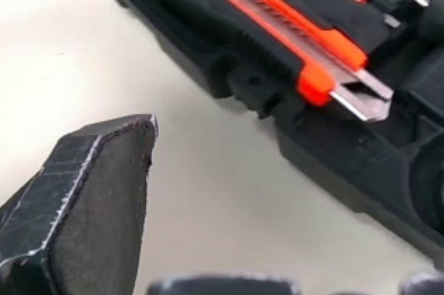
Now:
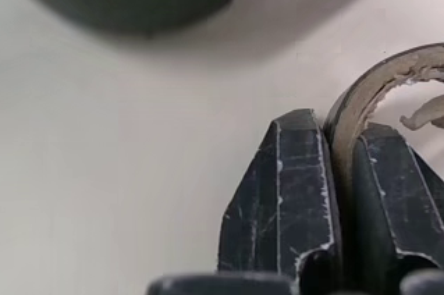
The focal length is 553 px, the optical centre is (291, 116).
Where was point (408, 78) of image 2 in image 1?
out of view
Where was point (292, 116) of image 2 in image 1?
out of view
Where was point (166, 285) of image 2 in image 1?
on the gripper
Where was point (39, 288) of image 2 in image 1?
out of view
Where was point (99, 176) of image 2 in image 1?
out of view
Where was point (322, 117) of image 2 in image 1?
out of view
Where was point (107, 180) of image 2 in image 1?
out of view
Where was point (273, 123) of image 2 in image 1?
out of view
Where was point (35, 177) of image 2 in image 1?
out of view
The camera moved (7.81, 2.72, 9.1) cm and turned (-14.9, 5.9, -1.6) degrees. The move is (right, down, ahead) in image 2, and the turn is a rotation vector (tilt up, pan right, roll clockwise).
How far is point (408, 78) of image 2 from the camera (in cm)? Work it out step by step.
Same point in image 1: out of view, so can't triangulate
Estimated depth ≈ 10.7 cm
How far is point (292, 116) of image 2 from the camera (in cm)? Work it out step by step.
Same point in image 1: out of view, so can't triangulate
Estimated depth ≈ 10.2 cm
